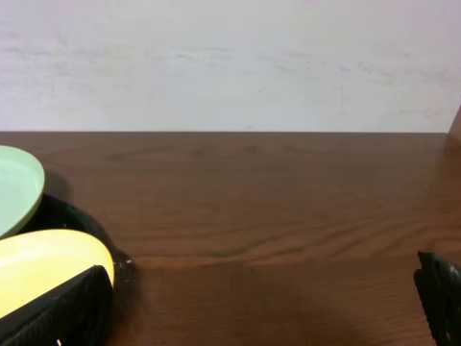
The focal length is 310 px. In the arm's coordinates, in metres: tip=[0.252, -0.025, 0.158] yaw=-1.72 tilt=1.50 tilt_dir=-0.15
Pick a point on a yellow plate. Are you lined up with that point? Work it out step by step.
Yellow plate: at (24, 269)
Going straight down, the gripper lands: below the image
Gap right in the image ≈ -0.199 m
Gap up in the image ≈ 0.132 m
Image right, in the arm's axes = (cos(yaw), sin(yaw)) = (cos(-1.72), sin(-1.72)) = (-0.149, -0.989)
Image up, in the arm's axes = (-sin(yaw), cos(yaw)) = (0.989, -0.149)
Move = gap right × image right + gap up × image up = -0.199 × (-0.149, -0.989) + 0.132 × (0.989, -0.149) = (0.160, 0.177) m
New position = tip + move = (0.252, -0.025) + (0.160, 0.177) = (0.412, 0.152) m
Distance to move = √(0.160² + 0.177²) = 0.239 m
Lined up (within 0.02 m)? 0.239 ≥ 0.02, so no
